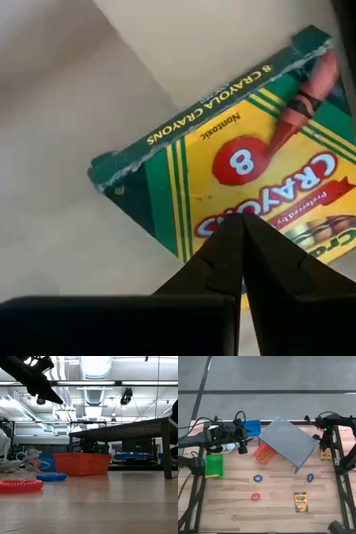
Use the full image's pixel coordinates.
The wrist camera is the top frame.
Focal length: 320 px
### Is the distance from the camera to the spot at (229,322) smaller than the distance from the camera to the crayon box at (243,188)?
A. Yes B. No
A. Yes

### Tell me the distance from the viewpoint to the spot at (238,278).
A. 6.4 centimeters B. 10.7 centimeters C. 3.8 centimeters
A. 6.4 centimeters

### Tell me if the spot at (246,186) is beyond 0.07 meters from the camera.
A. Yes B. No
A. Yes

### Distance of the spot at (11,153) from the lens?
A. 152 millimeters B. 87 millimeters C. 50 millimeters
B. 87 millimeters

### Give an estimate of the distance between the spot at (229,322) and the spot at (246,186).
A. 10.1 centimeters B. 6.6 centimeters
B. 6.6 centimeters

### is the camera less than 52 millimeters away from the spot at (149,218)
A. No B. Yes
A. No

